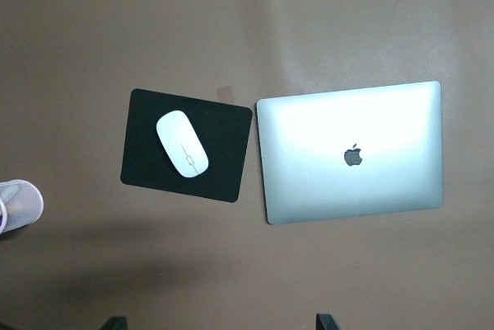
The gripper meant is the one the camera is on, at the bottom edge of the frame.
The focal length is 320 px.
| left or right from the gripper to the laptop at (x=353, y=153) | right |
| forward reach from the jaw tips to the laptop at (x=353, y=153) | 377 millimeters |
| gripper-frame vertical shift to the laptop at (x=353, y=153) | up by 110 millimeters |
